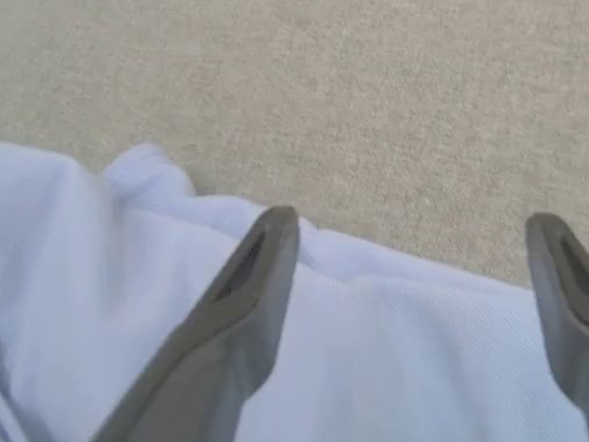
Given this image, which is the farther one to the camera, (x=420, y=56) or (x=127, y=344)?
(x=420, y=56)

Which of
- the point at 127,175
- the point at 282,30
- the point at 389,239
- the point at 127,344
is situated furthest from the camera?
the point at 282,30

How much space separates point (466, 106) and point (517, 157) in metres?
0.03

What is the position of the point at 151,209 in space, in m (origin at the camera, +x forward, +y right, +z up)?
(0.211, -0.048, 0.004)

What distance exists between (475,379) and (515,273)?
4.1 centimetres

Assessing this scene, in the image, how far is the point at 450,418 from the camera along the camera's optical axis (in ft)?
0.51

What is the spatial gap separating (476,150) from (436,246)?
3.9 cm

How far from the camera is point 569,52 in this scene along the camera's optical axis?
0.663ft

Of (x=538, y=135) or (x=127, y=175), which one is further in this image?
(x=127, y=175)

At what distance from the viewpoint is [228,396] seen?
0.258 ft

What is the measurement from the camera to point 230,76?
27.3cm

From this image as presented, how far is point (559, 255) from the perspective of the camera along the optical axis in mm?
90

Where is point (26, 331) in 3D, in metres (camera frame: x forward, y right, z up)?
(0.190, -0.079, -0.033)

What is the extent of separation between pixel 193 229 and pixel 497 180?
103 mm

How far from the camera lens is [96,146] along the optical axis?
289 mm

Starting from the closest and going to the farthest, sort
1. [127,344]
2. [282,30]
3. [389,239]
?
[127,344] → [389,239] → [282,30]

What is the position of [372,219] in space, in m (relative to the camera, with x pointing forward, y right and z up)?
(0.208, 0.028, 0.000)

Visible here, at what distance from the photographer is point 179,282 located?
18.4cm

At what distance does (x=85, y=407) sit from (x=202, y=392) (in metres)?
0.12

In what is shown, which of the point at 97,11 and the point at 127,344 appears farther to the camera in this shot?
the point at 97,11

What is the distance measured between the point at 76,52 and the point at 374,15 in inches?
6.97

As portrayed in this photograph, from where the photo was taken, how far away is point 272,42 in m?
0.27

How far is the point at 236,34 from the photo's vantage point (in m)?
0.29
